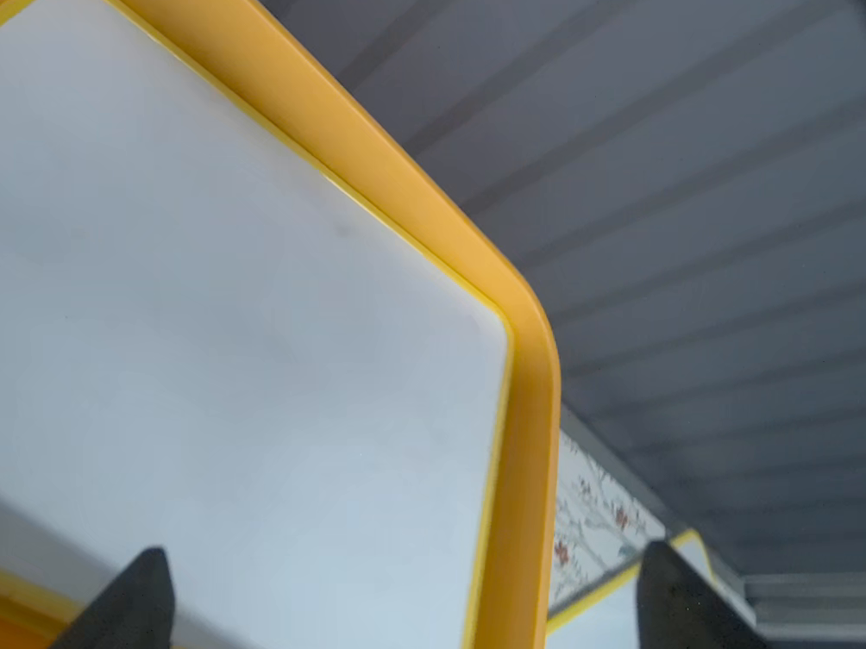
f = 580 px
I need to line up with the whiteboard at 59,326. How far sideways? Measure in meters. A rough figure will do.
0.12 left
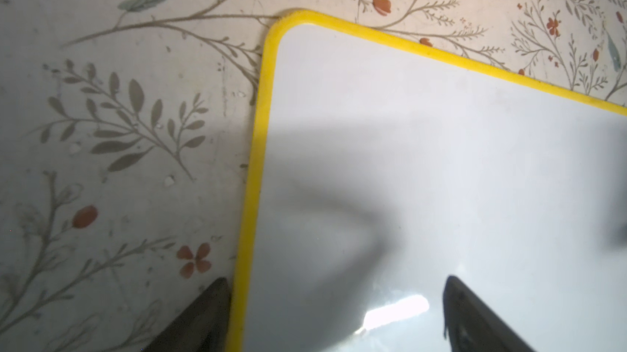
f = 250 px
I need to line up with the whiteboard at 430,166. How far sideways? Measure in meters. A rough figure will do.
0.05 right
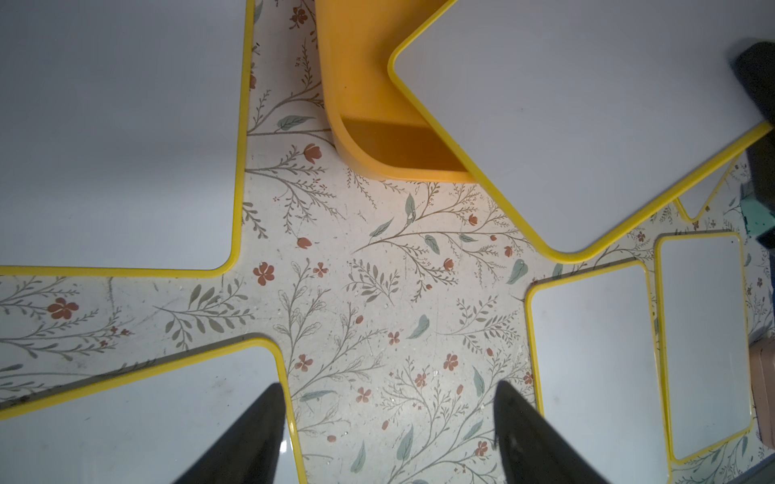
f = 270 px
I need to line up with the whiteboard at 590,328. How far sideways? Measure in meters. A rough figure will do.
0.26 right
